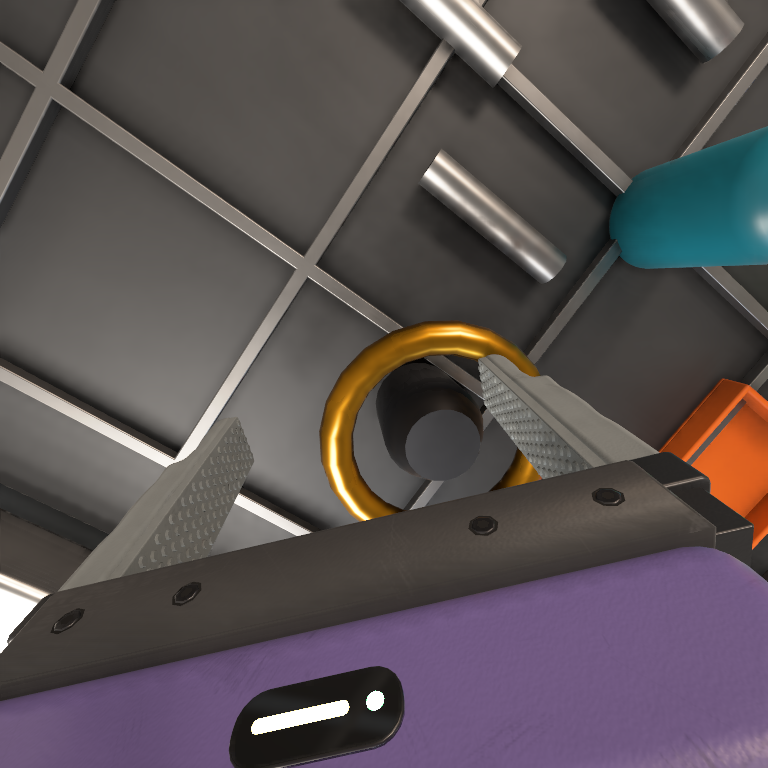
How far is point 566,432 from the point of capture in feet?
0.350

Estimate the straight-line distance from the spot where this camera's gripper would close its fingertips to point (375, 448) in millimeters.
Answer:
80

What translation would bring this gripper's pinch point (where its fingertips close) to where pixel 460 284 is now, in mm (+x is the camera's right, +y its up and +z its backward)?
(55, 71, -54)

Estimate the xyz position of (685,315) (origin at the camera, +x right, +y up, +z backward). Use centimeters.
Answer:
(19.3, 4.4, -25.8)

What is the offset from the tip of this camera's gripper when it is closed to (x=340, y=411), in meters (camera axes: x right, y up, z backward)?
(-0.010, 0.000, 0.005)

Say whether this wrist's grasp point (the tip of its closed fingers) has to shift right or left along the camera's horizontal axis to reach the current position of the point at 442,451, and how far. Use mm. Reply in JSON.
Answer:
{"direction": "right", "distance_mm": 37}

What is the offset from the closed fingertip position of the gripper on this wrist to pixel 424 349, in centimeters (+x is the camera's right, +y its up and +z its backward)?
(2.7, 2.7, 0.8)

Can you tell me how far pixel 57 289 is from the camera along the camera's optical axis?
21.7 cm

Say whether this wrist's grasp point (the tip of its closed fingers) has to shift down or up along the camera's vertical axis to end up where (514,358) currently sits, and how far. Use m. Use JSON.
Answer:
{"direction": "up", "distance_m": 0.024}

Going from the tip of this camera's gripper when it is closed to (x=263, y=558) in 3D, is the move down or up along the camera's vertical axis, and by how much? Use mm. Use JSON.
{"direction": "down", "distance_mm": 18}

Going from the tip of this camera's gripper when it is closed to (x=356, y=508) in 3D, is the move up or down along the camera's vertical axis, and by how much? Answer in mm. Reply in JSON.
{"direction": "down", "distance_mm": 47}

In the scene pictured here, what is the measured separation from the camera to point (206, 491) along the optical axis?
0.455ft

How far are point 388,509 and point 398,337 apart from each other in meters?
0.086

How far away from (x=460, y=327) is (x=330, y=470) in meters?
0.088

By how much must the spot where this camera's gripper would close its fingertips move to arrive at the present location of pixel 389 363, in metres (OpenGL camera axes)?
(0.012, 0.021, 0.008)

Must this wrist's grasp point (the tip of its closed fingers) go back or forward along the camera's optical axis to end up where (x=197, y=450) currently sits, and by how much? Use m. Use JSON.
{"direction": "back", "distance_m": 0.032}

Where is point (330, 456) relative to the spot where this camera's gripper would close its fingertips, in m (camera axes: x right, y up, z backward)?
(-0.015, -0.021, 0.000)

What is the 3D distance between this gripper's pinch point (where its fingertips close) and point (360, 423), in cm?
7.0

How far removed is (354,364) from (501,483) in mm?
98

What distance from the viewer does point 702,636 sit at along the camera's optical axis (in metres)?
0.042
